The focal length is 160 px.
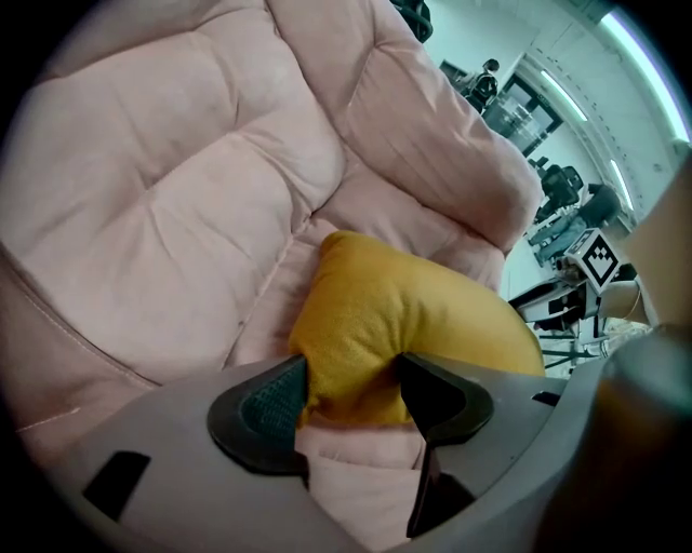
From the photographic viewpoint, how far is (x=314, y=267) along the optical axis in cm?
20.0

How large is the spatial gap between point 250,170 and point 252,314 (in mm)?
151

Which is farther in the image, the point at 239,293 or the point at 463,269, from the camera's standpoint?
the point at 463,269

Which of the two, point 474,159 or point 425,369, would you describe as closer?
point 425,369

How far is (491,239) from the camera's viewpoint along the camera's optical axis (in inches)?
9.65

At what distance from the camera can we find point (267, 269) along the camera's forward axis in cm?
17.6

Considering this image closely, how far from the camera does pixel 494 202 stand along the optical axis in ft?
0.645

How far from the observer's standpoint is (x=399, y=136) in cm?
18.4

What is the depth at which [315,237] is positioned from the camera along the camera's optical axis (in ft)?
0.731

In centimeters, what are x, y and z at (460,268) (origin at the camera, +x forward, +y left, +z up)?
(23.8, -18.0, 1.2)

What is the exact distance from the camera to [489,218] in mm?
218

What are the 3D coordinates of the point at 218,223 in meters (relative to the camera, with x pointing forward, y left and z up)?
(0.116, 0.113, 0.046)

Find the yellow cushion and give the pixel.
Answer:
(410,313)

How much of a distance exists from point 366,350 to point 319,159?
0.221 meters

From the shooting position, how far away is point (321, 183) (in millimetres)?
199

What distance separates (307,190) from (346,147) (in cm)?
11.1

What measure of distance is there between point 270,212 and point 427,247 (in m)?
0.228
